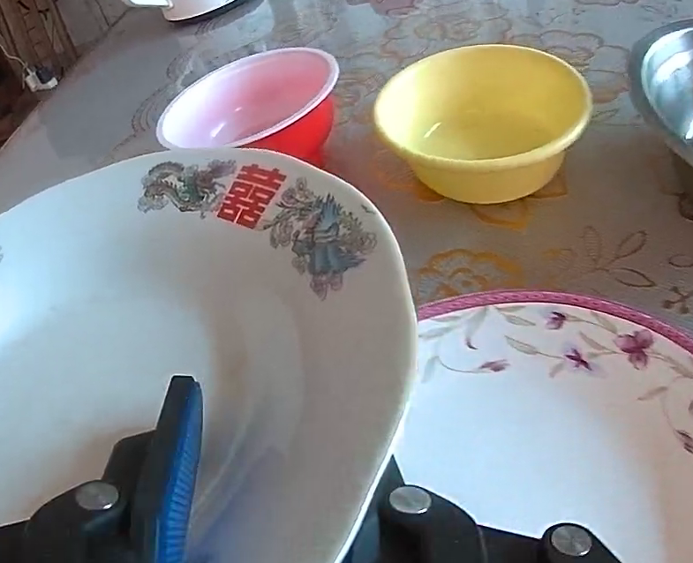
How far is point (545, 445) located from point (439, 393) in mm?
46

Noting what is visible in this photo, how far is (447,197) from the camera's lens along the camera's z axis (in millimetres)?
277

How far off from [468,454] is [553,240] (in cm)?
11.4

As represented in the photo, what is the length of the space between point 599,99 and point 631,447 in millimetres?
228

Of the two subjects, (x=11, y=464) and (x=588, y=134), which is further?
(x=588, y=134)

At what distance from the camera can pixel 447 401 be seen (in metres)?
0.199

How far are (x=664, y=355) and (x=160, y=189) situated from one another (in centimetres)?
18.3

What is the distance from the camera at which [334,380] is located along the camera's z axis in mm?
108

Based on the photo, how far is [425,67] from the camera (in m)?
0.297

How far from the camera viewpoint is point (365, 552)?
0.073 metres

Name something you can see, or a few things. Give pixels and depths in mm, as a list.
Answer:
- pink-rimmed floral plate (617, 428): 169 mm

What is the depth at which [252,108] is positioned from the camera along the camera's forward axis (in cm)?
35.0

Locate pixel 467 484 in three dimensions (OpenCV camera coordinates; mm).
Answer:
(44, 71, 178)

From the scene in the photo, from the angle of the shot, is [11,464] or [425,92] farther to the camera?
[425,92]

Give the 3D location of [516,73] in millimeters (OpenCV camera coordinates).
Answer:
(103, -117, 289)

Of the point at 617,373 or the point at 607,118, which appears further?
the point at 607,118

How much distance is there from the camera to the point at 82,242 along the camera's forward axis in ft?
0.569

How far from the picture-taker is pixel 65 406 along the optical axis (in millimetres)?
146
